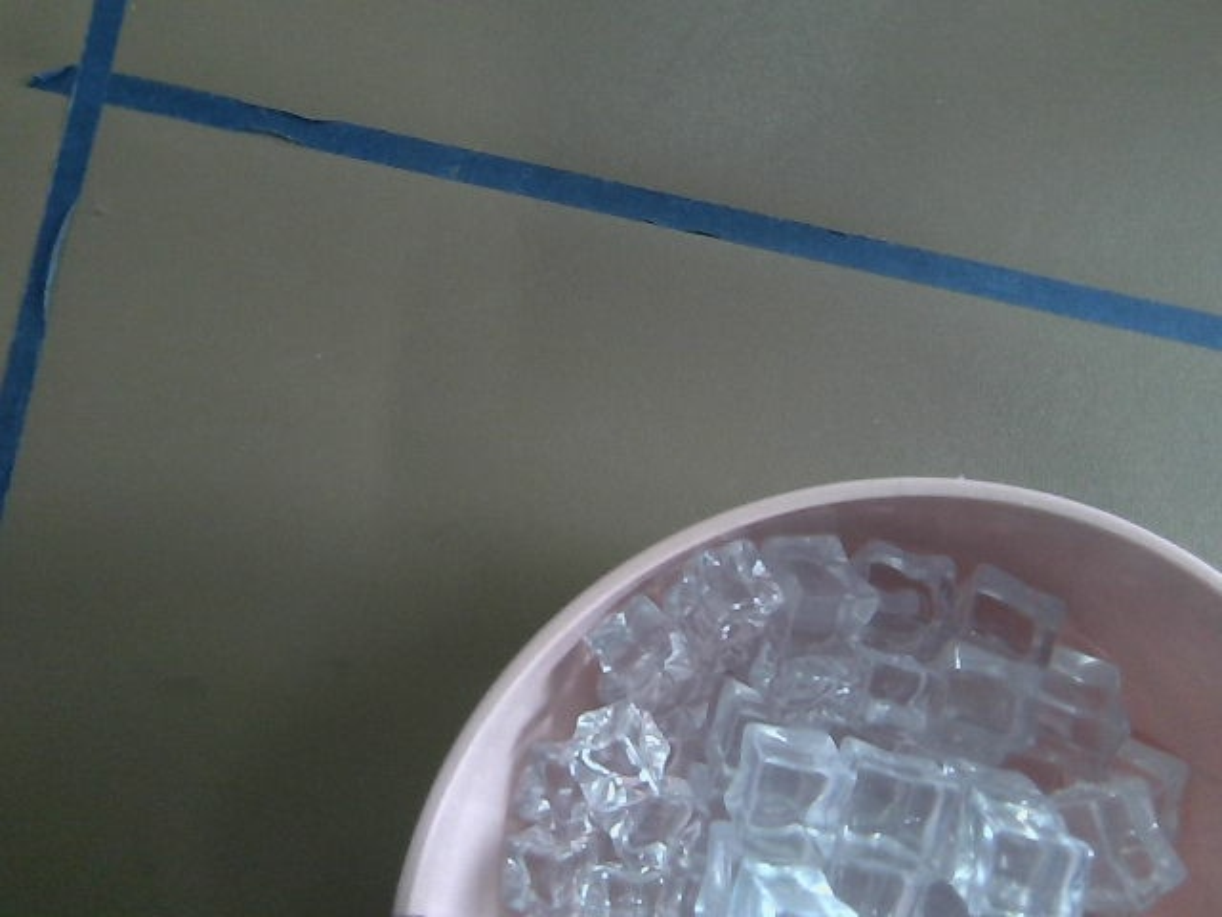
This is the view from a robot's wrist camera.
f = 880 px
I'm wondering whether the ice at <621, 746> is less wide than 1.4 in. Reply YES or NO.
YES
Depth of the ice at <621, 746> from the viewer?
It's 8.5 in away.
